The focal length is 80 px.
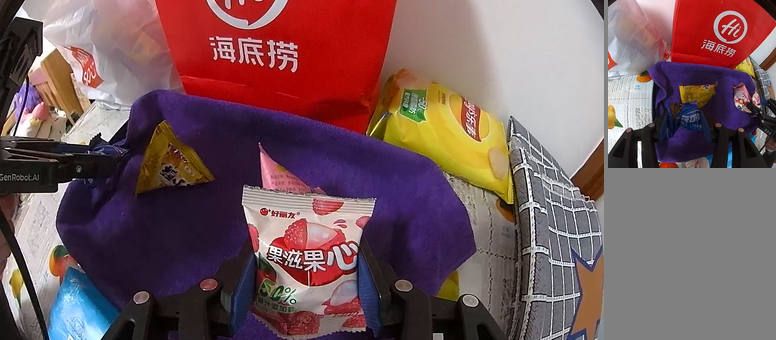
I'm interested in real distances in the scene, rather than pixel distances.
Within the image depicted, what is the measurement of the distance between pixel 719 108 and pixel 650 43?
0.223 metres

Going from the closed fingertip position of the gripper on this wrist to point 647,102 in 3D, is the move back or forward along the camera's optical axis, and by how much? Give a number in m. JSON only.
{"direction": "forward", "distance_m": 0.026}

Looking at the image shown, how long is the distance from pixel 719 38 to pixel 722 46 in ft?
0.083

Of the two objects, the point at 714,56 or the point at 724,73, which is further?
the point at 724,73

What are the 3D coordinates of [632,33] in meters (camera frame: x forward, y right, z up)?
(0.081, -0.092, 0.086)

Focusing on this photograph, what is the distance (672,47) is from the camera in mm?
161

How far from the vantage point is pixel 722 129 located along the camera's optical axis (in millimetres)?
65

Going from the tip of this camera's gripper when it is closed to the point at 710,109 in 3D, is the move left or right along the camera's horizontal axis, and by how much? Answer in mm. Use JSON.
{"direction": "right", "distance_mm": 57}

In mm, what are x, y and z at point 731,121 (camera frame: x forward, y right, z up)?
(184, 112, -100)

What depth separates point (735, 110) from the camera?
0.669ft

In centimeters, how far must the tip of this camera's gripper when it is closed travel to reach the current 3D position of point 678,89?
6.8

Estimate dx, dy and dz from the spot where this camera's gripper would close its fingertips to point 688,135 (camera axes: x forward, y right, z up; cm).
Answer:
(1.5, 0.7, -6.3)

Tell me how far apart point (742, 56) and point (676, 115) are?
23.4 centimetres

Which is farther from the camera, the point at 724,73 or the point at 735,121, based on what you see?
the point at 724,73

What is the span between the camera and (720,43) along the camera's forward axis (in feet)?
0.521

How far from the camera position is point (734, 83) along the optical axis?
0.249m

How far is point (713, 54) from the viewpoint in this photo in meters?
0.188

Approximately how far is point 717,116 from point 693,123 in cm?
11.0

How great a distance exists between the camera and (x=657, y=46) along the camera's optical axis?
0.539 feet

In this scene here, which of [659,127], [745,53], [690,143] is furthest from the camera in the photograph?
[745,53]

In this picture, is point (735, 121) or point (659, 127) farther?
point (735, 121)

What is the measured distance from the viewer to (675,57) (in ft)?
0.611

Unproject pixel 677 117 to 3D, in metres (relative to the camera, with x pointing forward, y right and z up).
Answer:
(0.096, -0.019, -0.044)

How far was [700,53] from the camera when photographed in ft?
0.606

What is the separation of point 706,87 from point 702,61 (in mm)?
91

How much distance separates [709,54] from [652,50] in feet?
0.445

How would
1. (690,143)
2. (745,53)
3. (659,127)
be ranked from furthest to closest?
1. (745,53)
2. (690,143)
3. (659,127)
